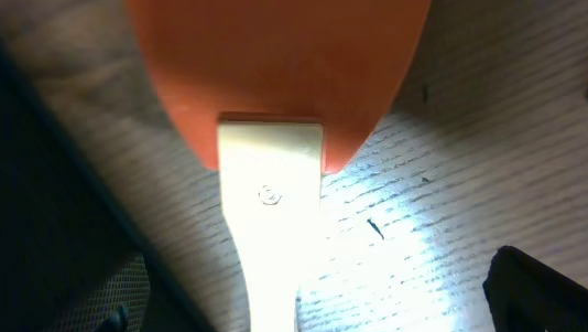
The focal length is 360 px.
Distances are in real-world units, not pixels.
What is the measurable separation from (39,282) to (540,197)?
0.557ft

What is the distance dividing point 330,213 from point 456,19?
80mm

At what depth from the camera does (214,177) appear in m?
0.139

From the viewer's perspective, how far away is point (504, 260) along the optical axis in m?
0.086

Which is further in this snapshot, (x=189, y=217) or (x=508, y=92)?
(x=189, y=217)

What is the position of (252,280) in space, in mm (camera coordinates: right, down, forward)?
(-15, 42, 132)

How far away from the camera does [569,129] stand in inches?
4.72

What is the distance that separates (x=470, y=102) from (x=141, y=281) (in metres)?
0.115

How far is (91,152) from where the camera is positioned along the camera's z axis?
14.0 cm

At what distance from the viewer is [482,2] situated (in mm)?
109

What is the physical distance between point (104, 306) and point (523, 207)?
5.41 inches

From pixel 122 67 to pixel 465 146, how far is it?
4.94 inches

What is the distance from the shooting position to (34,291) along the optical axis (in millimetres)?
106

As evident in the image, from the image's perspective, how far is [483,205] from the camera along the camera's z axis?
0.133m

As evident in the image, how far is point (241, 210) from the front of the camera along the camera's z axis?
0.378ft

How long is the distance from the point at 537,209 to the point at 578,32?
0.203ft

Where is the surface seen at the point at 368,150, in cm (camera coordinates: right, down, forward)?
(2.7, -0.6, 12.9)

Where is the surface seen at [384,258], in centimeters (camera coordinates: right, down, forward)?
(3.6, 3.7, 14.5)

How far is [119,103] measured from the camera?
0.432 feet

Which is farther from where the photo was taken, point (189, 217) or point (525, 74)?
point (189, 217)
